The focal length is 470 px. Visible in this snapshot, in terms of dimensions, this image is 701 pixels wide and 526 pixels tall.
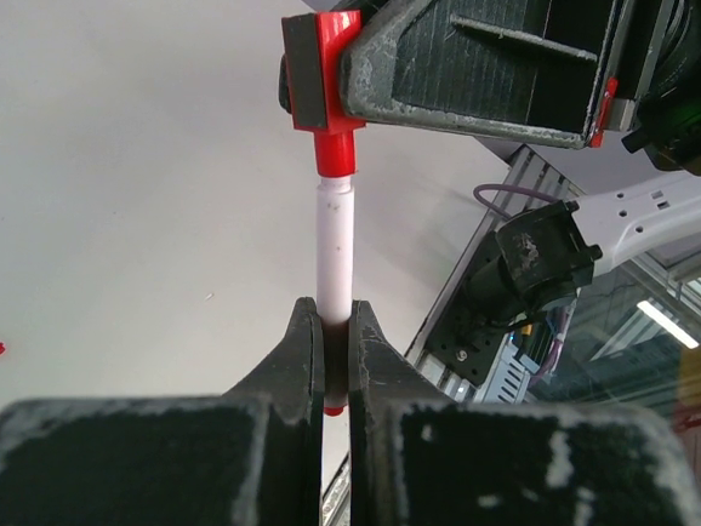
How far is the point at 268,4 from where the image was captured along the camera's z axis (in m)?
0.647

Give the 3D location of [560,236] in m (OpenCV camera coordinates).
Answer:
(0.184, -0.023, 0.415)

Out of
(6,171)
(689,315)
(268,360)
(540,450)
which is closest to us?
(540,450)

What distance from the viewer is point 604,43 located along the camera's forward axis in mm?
127

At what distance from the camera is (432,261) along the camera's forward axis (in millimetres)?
541

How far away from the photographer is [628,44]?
0.140 metres

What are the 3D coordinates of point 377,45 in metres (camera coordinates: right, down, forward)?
(0.005, -0.044, 0.093)

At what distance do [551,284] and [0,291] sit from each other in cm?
45.0

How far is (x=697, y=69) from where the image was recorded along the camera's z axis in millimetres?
216

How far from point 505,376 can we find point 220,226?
33.1 cm

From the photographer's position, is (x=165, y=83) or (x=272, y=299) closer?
(x=272, y=299)

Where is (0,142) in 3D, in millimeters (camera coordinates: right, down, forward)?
(-308, -106, 403)

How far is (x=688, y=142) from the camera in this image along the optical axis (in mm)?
228

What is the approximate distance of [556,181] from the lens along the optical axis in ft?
2.349

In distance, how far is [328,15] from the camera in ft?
0.302

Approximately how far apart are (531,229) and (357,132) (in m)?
0.264

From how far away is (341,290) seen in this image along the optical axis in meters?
0.120

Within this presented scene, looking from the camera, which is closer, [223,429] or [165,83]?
[223,429]

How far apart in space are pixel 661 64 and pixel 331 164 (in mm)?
162

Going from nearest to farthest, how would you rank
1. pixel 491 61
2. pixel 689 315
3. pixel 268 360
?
pixel 268 360 → pixel 491 61 → pixel 689 315

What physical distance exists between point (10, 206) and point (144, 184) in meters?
0.109

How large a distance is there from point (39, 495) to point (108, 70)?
21.93 inches
